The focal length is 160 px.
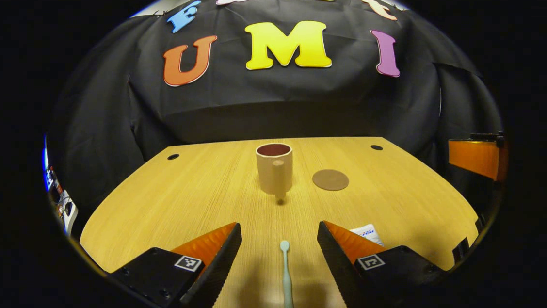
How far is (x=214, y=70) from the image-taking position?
1.698 feet

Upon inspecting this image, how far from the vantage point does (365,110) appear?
551 mm

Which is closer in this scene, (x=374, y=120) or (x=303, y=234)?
(x=303, y=234)

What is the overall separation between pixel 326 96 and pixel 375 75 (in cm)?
27.0

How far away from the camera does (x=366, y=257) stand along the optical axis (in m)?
0.06

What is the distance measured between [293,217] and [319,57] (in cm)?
61.6

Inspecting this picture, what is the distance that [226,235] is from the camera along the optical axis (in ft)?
0.36

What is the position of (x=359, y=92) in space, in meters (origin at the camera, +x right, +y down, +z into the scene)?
(0.347, -0.296, 0.521)

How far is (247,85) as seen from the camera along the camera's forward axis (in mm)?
540

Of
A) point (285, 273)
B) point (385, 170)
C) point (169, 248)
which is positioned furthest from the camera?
point (385, 170)

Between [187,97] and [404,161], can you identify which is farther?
[187,97]

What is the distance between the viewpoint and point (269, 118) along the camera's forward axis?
0.59 metres

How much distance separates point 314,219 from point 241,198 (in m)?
0.15

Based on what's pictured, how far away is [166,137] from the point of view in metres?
0.63

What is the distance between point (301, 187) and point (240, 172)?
0.17 m

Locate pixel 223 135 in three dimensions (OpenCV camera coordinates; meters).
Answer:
(-0.212, -0.092, 0.628)

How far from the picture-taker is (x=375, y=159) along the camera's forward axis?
41.1 centimetres

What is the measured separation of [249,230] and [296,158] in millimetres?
283

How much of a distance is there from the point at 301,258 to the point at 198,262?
0.17 m

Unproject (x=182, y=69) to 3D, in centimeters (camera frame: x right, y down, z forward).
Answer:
(-41.2, -43.8, 50.4)

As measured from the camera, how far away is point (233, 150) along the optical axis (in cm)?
54.7

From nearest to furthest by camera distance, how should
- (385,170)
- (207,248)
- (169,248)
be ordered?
(207,248) → (169,248) → (385,170)

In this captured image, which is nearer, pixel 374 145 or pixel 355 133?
pixel 374 145
